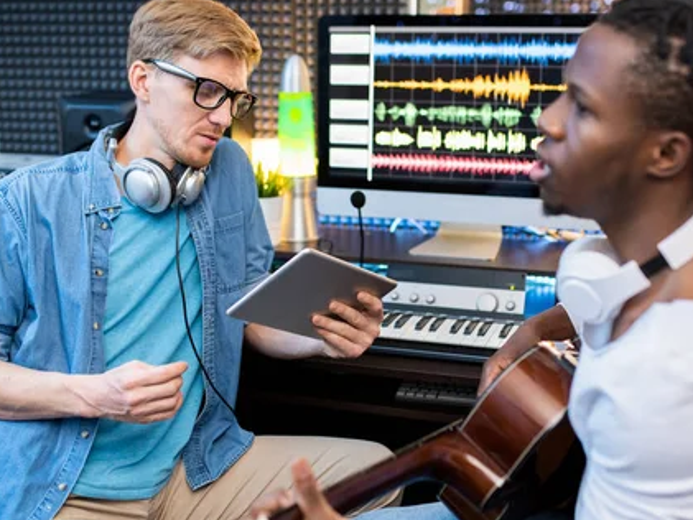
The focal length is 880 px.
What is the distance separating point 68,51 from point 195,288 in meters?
1.63

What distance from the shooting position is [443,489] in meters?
1.23

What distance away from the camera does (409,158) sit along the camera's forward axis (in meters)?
2.22

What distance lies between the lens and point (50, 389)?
1.49 meters

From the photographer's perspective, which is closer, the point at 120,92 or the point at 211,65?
the point at 211,65

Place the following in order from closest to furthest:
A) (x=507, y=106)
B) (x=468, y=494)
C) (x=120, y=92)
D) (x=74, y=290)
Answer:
(x=468, y=494)
(x=74, y=290)
(x=507, y=106)
(x=120, y=92)

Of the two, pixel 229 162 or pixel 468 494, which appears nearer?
pixel 468 494

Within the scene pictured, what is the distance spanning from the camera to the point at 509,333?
186cm

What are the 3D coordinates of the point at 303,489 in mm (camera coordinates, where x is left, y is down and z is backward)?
(47, 251, -967)

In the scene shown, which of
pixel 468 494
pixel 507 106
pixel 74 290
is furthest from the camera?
pixel 507 106

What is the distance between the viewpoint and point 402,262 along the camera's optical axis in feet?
6.75

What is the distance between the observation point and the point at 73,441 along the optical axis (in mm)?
1561

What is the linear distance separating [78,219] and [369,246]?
0.84 metres

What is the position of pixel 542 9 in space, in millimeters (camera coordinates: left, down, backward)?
(-595, -762, -2676)

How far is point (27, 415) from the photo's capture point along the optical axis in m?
1.53

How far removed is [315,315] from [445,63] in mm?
836

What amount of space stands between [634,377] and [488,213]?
1285 mm

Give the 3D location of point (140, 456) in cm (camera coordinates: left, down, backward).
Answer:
(37, 36, -162)

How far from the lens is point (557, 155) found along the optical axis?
1.00 m

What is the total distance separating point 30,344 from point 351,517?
664 millimetres

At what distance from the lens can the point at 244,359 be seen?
6.86ft

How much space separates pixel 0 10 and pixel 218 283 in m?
1.83

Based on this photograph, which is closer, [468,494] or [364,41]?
[468,494]
